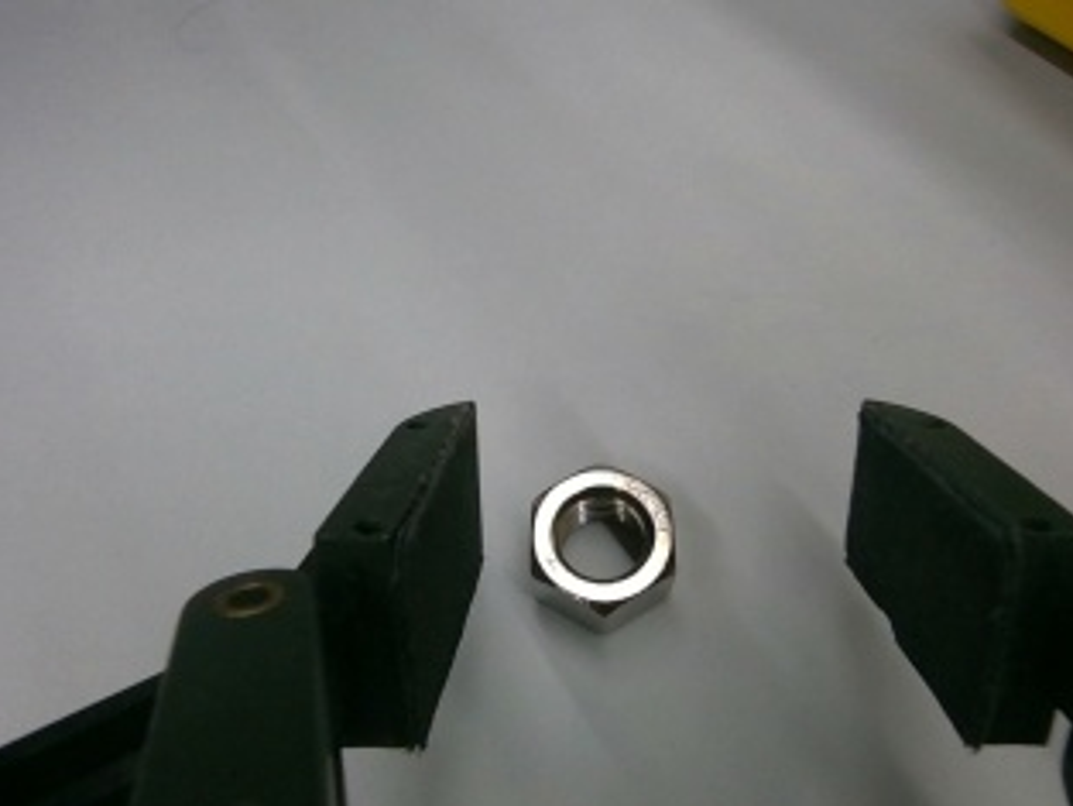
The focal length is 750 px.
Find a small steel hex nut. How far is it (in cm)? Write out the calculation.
Position in the image: (598, 495)
Opposite edges: (603, 468), (603, 629)
Apparent size = 629 - 468 = 161 px
Physical size ≈ 2.4 cm
Distance from the camera = focal length × physical size / apparent size = 750 × 2.4 / 161 = 11.2 cm
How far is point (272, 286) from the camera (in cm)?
14.6
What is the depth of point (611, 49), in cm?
18.5
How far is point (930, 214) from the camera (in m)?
0.155
